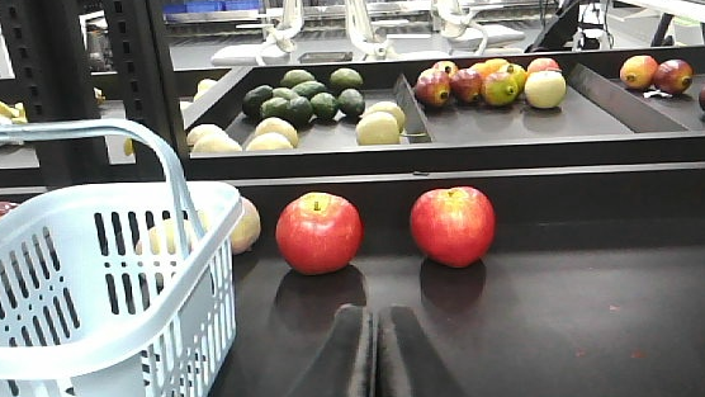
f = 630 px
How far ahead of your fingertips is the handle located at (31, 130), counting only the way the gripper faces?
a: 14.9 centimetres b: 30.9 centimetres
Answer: b: 30.9 centimetres
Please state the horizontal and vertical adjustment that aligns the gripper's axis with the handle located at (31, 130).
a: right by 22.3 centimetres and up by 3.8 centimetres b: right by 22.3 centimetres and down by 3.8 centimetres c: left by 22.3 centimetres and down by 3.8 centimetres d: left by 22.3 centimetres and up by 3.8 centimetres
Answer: c: left by 22.3 centimetres and down by 3.8 centimetres
